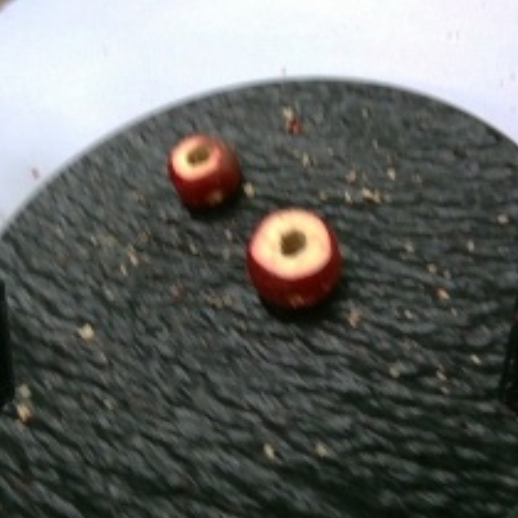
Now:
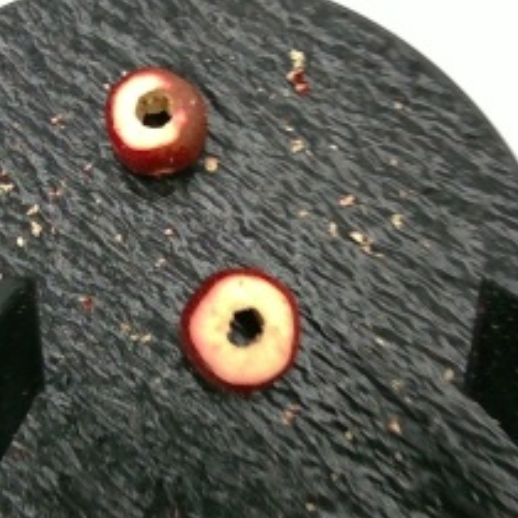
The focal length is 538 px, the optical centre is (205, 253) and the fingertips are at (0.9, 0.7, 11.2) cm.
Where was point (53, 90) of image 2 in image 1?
[132, 189]
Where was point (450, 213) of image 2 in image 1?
[430, 158]
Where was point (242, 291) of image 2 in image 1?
[283, 221]
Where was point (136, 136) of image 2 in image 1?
[191, 172]
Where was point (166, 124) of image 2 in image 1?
[208, 158]
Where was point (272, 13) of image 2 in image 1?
[265, 100]
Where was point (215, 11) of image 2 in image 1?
[227, 111]
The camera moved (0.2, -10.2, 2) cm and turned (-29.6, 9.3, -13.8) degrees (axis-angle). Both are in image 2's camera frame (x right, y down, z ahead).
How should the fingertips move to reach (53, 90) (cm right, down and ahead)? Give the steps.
Match in image 1: (132, 189)
Lens distortion: small
With the camera's turn undone = (132, 189) rotated by (29.6, -9.3, 13.8) degrees = (72, -186)
Disparity in y = -186 - 90 = -276 px
Pixels from centre = -186 - 253 = -439 px
Depth = (focal length * move down - pixels from centre * move ahead) / disparity = (538 * (-10.2) - (-439) * 2) / (-276) = (-5487.6 - (-878)) / (-276) = -4609.6 / (-276) = 16.7 cm
Right of the camera = (x - centre x) * depth / focal length = (53 - 205) * 16.7 / 538 = -4.7 cm
Down from the camera = (y - centre y) * depth / focal length = (90 - 253) * 16.7 / 538 = -5.1 cm
Offset = (right, down, depth) - fingertips = (-4.7, -5.1, 16.7) - (0.9, 0.7, 11.2) = (-5.6, -5.8, 5.5) cm
Between the fingers? no
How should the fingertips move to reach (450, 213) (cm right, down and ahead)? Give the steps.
Match in image 1: (430, 158)
Lens distortion: small
With the camera's turn undone = (430, 158) rotated by (29.6, -9.3, 13.8) degrees = (426, -106)
Disparity in y = -106 - 213 = -319 px
Pixels from centre = -106 - 253 = -359 px
Depth = (focal length * move down - pixels from centre * move ahead) / disparity = (538 * (-10.2) - (-359) * 2) / (-319) = (-5487.6 - (-718)) / (-319) = -4769.6 / (-319) = 15.0 cm
Right of the camera = (x - centre x) * depth / focal length = (450 - 205) * 15.0 / 538 = 6.8 cm
Down from the camera = (y - centre y) * depth / focal length = (213 - 253) * 15.0 / 538 = -1.1 cm
Offset = (right, down, depth) - fingertips = (6.8, -1.1, 15.0) - (0.9, 0.7, 11.2) = (5.9, -1.8, 3.8) cm
Between the fingers? no
